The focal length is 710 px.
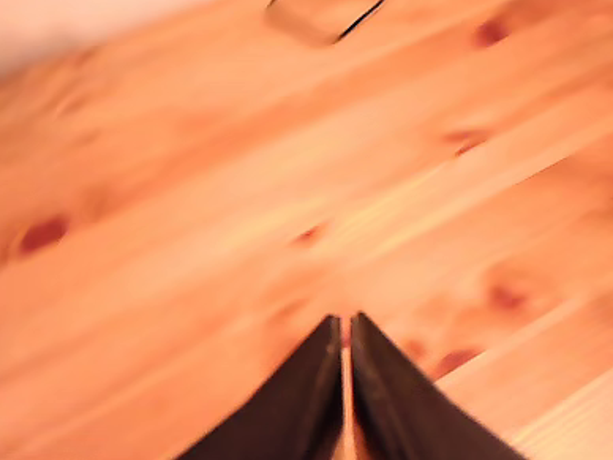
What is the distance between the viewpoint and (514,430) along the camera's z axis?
0.392 metres

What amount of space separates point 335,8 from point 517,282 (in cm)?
35.8

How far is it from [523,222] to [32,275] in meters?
0.339

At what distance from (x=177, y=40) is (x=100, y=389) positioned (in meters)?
0.366

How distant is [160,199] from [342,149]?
0.143m

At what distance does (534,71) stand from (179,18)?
345 mm

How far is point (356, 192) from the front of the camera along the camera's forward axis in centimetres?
52.0

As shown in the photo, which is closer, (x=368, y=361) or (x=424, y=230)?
(x=368, y=361)

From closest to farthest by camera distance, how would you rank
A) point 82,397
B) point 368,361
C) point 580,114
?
1. point 368,361
2. point 82,397
3. point 580,114

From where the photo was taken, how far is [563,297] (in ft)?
1.453

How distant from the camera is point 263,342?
0.446m

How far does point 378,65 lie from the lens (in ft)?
2.029

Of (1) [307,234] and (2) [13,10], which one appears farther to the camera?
(2) [13,10]

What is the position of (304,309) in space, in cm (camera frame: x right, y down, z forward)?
(-0.1, 5.0, 45.9)

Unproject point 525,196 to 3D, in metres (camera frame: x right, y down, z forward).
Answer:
(0.154, -0.023, 0.500)

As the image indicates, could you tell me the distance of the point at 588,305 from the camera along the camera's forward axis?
0.437 metres

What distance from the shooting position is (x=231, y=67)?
63.8 cm

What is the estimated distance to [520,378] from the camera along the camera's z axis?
412 millimetres

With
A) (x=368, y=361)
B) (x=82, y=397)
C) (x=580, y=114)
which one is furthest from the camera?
(x=580, y=114)

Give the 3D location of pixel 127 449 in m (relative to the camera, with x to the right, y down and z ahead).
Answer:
(-0.099, 0.122, 0.411)

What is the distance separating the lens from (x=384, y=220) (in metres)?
0.499

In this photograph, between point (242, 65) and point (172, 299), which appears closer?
point (172, 299)

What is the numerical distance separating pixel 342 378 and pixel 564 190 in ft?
1.397
